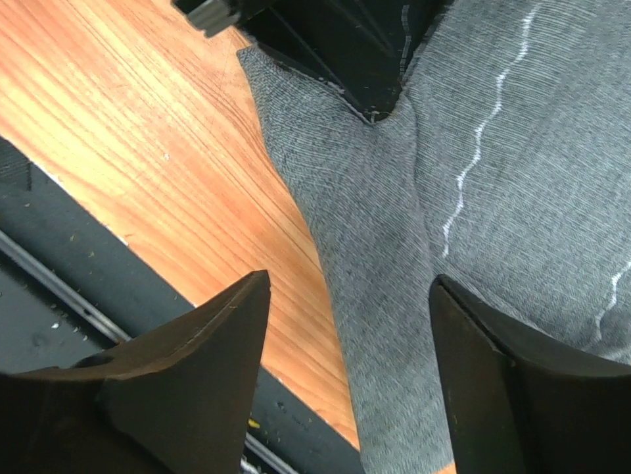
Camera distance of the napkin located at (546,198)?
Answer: 201 mm
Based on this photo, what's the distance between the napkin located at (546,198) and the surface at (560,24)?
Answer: 80 mm
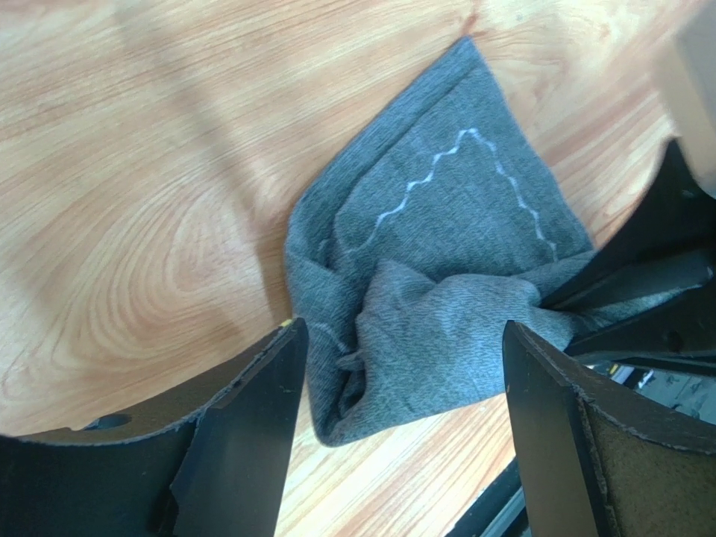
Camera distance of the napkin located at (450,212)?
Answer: 220 mm
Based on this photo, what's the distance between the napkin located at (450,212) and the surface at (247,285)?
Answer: 96 mm
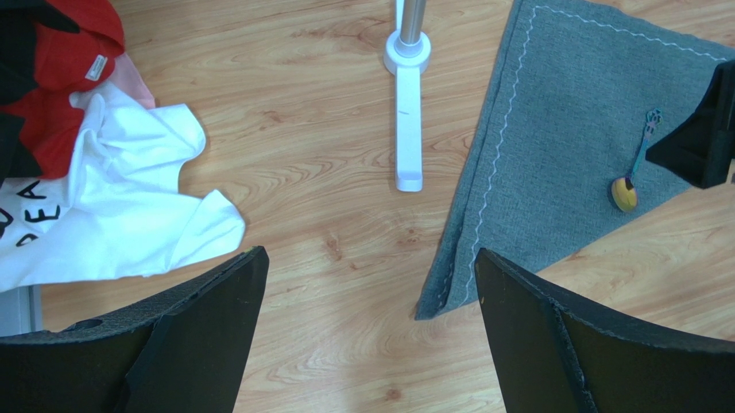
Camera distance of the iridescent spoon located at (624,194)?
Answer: 435 mm
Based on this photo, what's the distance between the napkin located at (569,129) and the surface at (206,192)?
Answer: 455 mm
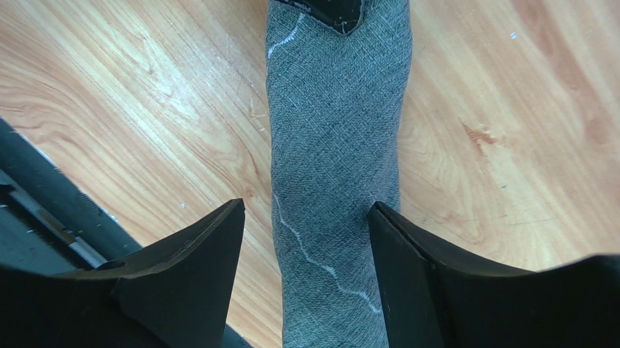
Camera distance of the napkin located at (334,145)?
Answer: 143 mm
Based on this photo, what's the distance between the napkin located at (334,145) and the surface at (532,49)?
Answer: 137 mm
